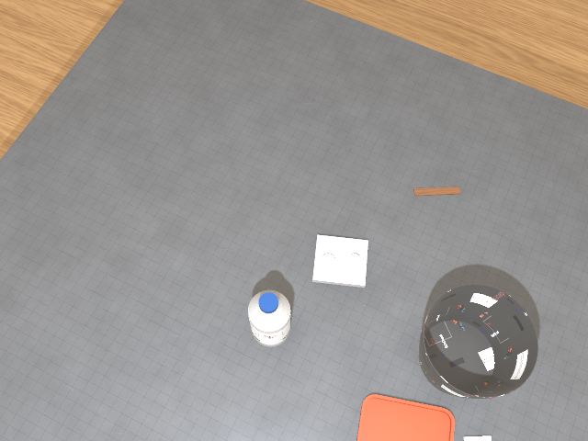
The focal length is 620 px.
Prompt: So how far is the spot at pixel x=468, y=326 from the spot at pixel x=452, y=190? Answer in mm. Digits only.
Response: 268

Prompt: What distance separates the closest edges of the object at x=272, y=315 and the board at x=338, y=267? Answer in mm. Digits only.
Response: 78

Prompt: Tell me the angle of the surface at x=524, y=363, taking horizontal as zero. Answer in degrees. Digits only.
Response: 83

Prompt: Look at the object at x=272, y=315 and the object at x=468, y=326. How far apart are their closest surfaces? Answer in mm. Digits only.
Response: 208

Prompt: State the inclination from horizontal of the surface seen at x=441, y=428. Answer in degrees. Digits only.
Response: 0

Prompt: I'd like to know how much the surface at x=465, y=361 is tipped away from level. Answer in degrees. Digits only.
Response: 0

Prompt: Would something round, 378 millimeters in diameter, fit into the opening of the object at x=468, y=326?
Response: no

